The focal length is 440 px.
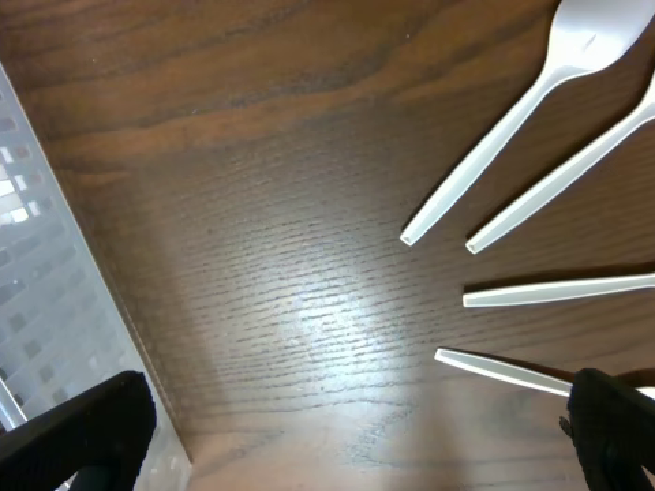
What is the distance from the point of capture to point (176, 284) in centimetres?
25.7

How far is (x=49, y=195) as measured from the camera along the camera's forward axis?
0.764 ft

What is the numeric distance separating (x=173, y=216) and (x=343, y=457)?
0.189 metres

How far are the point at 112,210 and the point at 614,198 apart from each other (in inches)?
10.26

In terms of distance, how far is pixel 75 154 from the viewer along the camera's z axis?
0.771ft

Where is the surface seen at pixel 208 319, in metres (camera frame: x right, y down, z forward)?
(-0.070, 0.044, 0.264)

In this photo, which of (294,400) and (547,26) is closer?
(547,26)

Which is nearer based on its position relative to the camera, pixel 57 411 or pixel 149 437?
pixel 57 411

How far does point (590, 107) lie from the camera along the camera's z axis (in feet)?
0.647

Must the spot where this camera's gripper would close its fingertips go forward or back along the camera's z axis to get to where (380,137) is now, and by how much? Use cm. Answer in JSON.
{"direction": "forward", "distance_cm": 11.9}

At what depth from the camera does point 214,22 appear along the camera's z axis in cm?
20.4

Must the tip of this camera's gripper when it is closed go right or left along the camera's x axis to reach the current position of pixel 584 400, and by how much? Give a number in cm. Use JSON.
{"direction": "right", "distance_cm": 4.7}

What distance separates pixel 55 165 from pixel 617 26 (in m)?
0.277

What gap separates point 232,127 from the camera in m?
0.221

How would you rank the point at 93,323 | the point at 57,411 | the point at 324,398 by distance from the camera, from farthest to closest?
the point at 324,398
the point at 93,323
the point at 57,411

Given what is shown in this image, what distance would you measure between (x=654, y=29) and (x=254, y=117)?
184 mm

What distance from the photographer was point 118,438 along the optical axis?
85 mm

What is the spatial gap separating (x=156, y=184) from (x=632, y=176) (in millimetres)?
240

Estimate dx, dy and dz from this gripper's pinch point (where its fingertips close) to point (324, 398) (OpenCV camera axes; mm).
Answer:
(-7, 61, 182)

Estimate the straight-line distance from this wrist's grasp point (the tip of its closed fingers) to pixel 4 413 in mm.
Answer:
158

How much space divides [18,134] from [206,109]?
9.2 centimetres

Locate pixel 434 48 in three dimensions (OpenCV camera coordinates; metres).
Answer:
(0.049, -0.089, 0.197)

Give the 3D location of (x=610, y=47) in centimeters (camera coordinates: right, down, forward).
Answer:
(12.3, -8.6, 18.4)

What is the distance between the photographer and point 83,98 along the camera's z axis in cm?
22.4

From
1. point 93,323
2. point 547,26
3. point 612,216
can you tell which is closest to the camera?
point 547,26

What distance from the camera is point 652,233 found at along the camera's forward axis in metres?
0.215

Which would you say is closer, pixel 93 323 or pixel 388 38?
pixel 388 38
